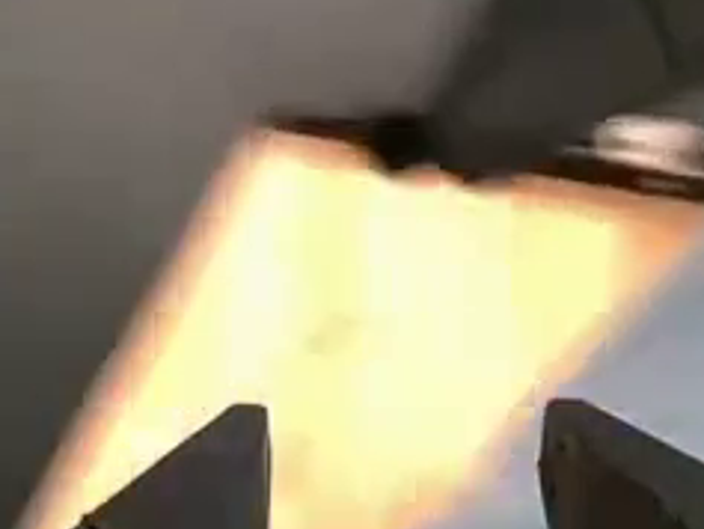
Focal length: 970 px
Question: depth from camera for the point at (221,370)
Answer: roughly 46.2 cm

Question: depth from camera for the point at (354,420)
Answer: roughly 45.0 cm

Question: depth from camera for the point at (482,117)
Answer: roughly 13.3 cm

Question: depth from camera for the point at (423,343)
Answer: roughly 47.8 cm

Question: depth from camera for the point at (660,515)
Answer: roughly 7.8 cm

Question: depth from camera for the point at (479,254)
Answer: roughly 51.4 cm

